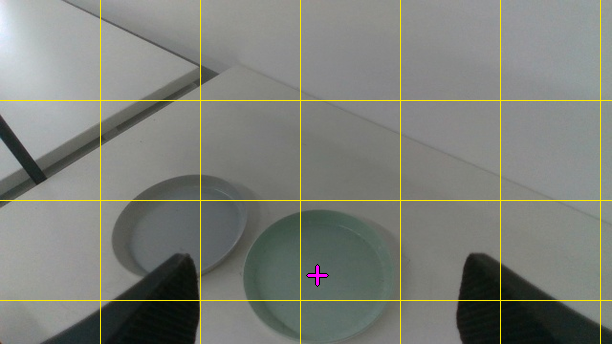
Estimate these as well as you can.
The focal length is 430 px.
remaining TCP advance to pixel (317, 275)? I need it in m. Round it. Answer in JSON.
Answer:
{"result_m": 0.37}
